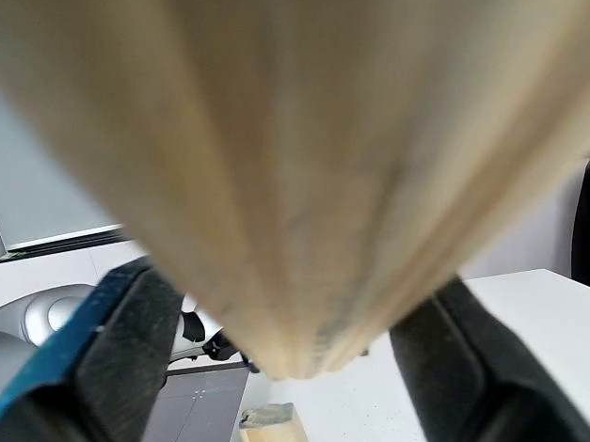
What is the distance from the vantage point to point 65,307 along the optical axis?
10.07 inches

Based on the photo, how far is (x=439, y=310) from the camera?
61 millimetres

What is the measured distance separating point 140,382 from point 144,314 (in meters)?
0.015

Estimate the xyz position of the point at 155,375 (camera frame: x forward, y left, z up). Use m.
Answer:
(0.068, 0.034, -0.038)

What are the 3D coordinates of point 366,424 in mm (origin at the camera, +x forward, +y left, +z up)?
(390, -101, -288)

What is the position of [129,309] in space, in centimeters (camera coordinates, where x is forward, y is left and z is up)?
(6.2, 3.7, -2.0)

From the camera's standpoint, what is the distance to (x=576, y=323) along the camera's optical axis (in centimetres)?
50.9

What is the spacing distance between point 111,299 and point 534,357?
88 mm

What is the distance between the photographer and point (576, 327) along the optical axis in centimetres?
49.5

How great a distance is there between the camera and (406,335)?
0.069m

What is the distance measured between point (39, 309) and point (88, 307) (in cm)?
25.9

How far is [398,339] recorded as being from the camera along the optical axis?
7.2 cm

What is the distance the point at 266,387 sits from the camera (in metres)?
0.502

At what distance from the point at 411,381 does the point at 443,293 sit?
24mm

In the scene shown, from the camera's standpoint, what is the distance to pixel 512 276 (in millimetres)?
736

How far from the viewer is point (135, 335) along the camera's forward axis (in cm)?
6.3
